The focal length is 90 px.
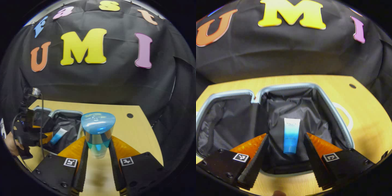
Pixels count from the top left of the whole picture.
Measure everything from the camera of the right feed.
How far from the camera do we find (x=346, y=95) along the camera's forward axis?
1.328ft

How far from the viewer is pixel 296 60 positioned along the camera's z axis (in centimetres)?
43.3

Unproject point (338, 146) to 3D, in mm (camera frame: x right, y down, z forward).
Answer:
(122, 146, 174)

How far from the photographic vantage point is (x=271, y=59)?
0.402 meters

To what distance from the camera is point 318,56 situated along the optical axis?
1.410 feet

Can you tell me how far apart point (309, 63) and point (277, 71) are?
197 millimetres

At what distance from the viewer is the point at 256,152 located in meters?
0.073

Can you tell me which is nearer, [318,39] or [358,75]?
[318,39]

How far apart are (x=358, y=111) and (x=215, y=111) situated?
60.2cm

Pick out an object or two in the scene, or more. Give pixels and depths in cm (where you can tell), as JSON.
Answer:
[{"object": "blue-and-white tube", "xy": [290, 135]}, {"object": "suitcase", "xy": [209, 104]}, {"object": "wooden table", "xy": [367, 120]}, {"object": "black cloth wall", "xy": [283, 54], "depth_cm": 39.3}]

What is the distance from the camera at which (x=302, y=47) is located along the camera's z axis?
37.8 cm

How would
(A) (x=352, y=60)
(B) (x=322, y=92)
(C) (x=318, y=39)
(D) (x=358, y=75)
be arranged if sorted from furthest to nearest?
(D) (x=358, y=75), (A) (x=352, y=60), (C) (x=318, y=39), (B) (x=322, y=92)

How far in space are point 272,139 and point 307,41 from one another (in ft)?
1.660

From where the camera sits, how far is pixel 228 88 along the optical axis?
37.7cm

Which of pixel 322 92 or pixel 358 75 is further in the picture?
pixel 358 75

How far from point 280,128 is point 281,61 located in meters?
0.374

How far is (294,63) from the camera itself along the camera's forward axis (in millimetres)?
447

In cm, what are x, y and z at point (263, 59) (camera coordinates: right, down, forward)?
(-15.8, -22.7, 39.1)
